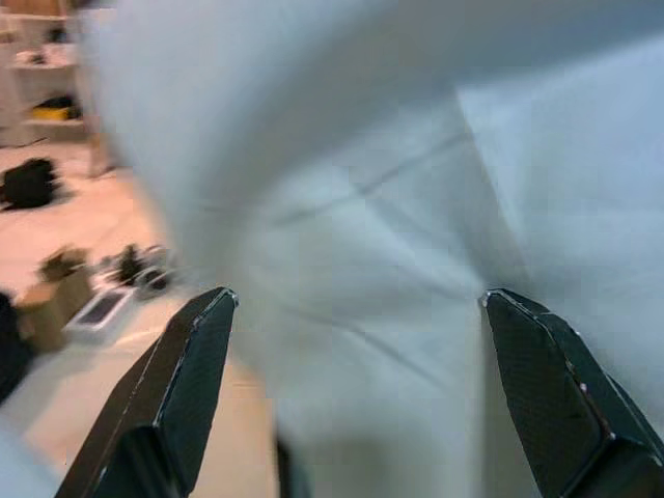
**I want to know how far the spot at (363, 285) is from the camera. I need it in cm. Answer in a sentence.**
Looking through the camera, the spot at (363, 285) is about 12.9 cm away.

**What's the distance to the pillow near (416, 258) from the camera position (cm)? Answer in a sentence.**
The camera is separated from the pillow near (416, 258) by 11.7 cm.

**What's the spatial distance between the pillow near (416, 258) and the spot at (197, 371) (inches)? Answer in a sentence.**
The spot at (197, 371) lies at a distance from the pillow near (416, 258) of about 2.5 in.

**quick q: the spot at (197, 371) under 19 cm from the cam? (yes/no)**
yes

